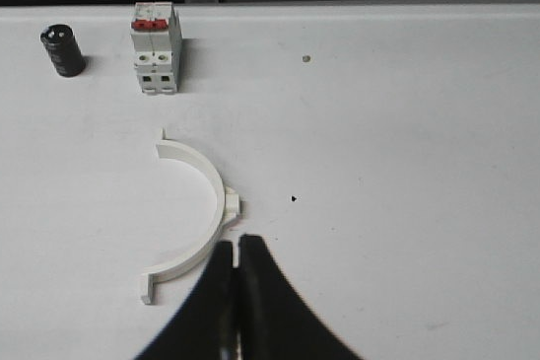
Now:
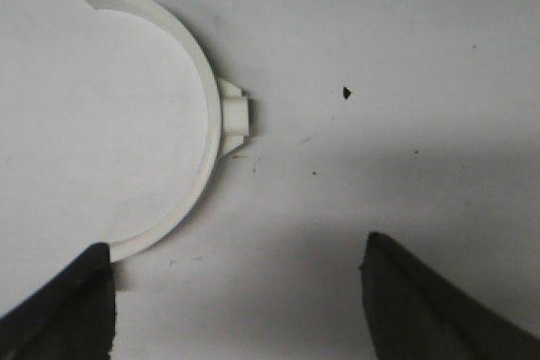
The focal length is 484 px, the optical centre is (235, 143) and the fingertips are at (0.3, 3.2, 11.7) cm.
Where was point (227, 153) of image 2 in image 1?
[226, 223]
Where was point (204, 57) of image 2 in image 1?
[218, 173]
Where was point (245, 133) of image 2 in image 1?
[237, 212]
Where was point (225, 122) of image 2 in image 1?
[226, 204]
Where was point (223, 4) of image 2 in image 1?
[227, 157]
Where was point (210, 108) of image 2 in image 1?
[219, 197]
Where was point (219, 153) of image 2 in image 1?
[221, 221]
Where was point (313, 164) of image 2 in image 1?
[276, 234]
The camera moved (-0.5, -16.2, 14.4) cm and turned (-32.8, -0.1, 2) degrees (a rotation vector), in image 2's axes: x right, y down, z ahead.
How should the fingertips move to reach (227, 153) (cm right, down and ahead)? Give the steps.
Match in image 1: (226, 223)
Lens distortion: small
With the camera's turn undone = (226, 223) rotated by (32.8, 0.1, -2) degrees = (224, -66)
Parallax in y = -66 − 153 = -219 px
Pixels from centre = -66 − 143 = -209 px
Depth = (focal length × move down − pixels from centre × move ahead) ÷ parallax = (484 × (-16.2) − (-209) × 14.4) ÷ (-219) = (-7840.8 − (-3009.6)) ÷ (-219) = -4831.2 ÷ (-219) = 22.1 cm
Right of the camera = (x − centre x) × depth ÷ focal length = (227 − 235) × 22.1 ÷ 484 = -0.4 cm
Down from the camera = (y − centre y) × depth ÷ focal length = (153 − 143) × 22.1 ÷ 484 = 0.5 cm
Offset = (right, down, depth) − fingertips = (-0.4, 0.5, 22.1) − (0.3, 3.2, 11.7) = (-0.7, -2.7, 10.4) cm
Between the fingers? no
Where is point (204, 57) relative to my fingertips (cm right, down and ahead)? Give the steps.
Match in image 1: (218, 173)
Lens distortion: small
With the camera's turn undone = (218, 173) rotated by (32.8, 0.1, -2) degrees = (212, -127)
Parallax in y = -127 − 57 = -184 px
Pixels from centre = -127 − 143 = -270 px
Depth = (focal length × move down − pixels from centre × move ahead) ÷ parallax = (484 × (-16.2) − (-270) × 14.4) ÷ (-184) = (-7840.8 − (-3888)) ÷ (-184) = -3952.8 ÷ (-184) = 21.5 cm
Right of the camera = (x − centre x) × depth ÷ focal length = (204 − 235) × 21.5 ÷ 484 = -1.4 cm
Down from the camera = (y − centre y) × depth ÷ focal length = (57 − 143) × 21.5 ÷ 484 = -3.8 cm
Offset = (right, down, depth) − fingertips = (-1.4, -3.8, 21.5) − (0.3, 3.2, 11.7) = (-1.7, -7.0, 9.8) cm
Between the fingers? no
